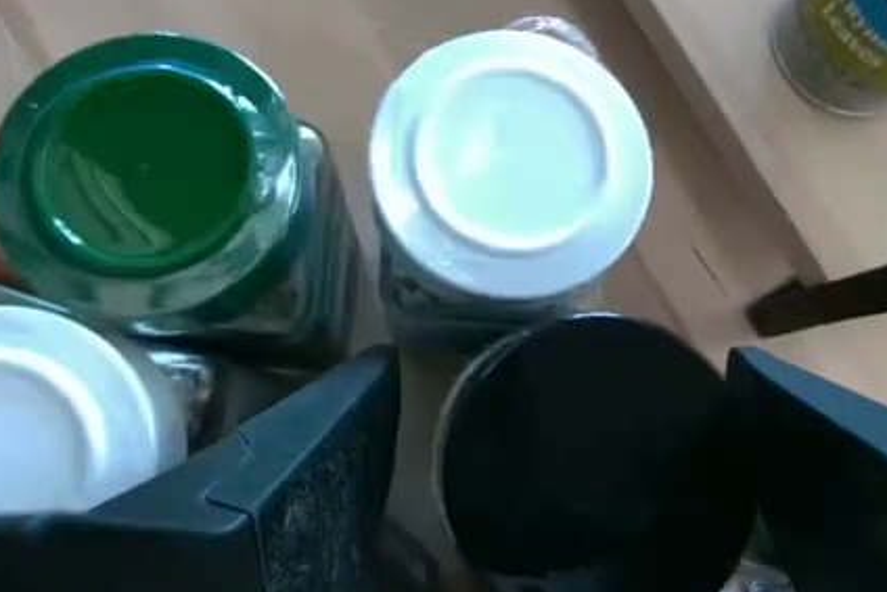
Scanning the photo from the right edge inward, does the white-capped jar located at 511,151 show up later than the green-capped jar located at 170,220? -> no
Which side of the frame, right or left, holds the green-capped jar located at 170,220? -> left
